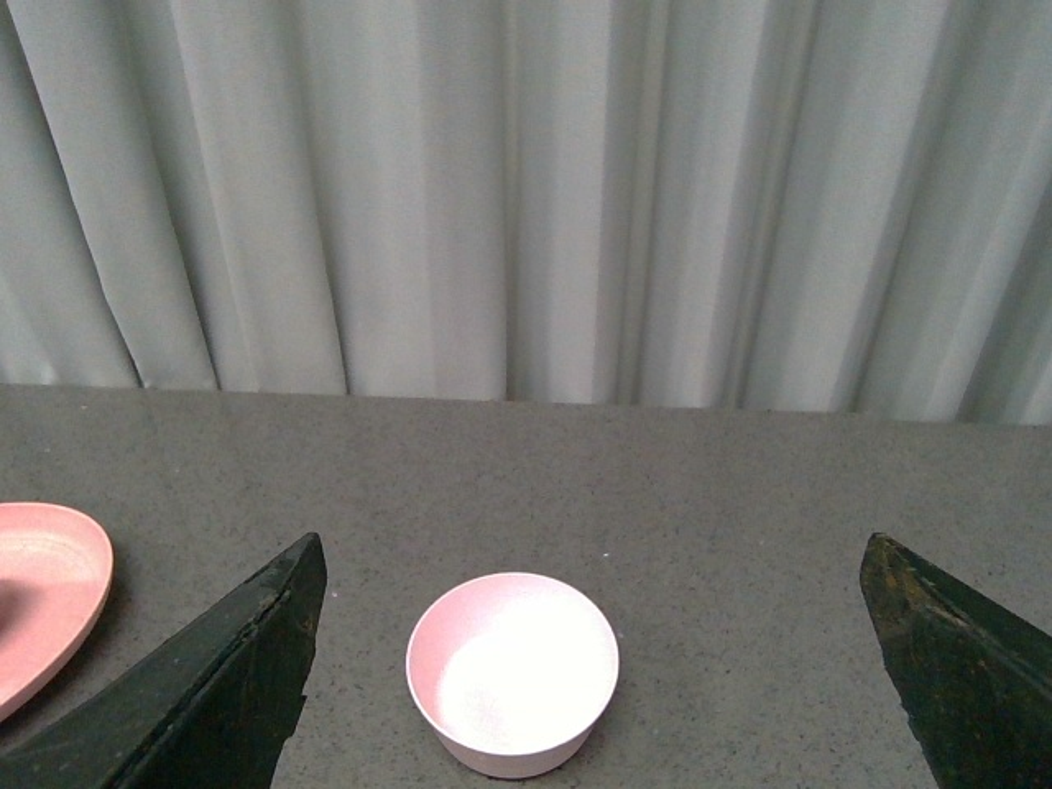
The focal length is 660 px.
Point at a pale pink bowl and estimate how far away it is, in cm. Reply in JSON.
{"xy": [513, 653], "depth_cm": 43.6}
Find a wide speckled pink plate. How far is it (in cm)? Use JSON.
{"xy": [56, 554], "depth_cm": 49.6}
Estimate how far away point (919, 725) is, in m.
0.087
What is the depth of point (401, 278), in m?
0.652
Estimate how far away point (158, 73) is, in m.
0.575
